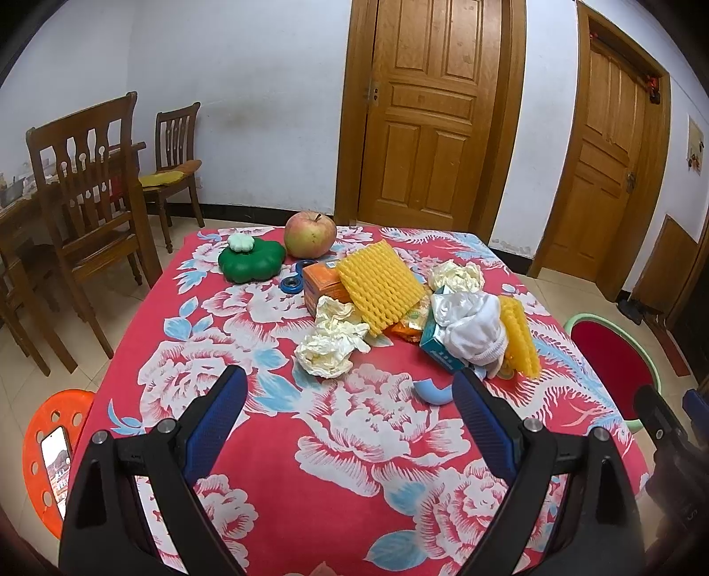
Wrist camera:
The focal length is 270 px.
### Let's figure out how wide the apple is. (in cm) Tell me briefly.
7.1 centimeters

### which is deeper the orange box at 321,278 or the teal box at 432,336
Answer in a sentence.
The orange box is the farther one.

